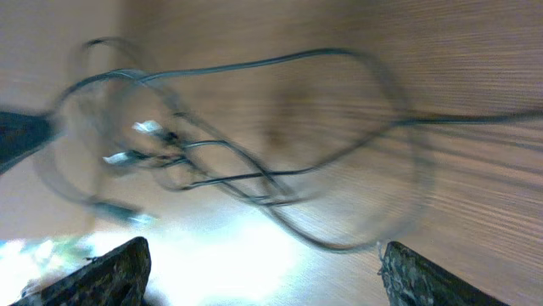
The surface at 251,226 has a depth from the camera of 277 millimeters.
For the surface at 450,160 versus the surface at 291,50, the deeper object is the surface at 291,50.
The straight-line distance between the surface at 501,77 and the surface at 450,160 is 51 millimeters.
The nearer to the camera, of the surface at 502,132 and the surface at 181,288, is the surface at 502,132.
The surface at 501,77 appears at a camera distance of 148 millimeters.
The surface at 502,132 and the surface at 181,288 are 378 millimeters apart.
